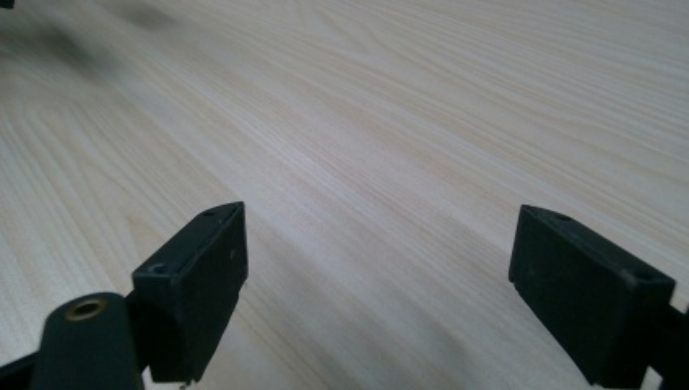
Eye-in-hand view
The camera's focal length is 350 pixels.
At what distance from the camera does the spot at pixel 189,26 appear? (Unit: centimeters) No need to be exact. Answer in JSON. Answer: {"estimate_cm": 25}
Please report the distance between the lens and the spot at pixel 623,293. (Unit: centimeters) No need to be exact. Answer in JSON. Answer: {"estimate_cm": 6}
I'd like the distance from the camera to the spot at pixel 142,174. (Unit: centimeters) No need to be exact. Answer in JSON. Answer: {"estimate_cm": 17}
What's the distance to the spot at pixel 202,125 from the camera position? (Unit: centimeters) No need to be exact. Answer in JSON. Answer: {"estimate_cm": 19}
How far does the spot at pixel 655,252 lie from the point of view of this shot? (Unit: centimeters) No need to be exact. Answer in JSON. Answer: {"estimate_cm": 14}
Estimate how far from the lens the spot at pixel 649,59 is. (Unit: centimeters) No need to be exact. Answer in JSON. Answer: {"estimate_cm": 23}
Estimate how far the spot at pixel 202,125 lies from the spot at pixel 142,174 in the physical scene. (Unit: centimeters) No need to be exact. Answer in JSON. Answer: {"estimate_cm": 4}
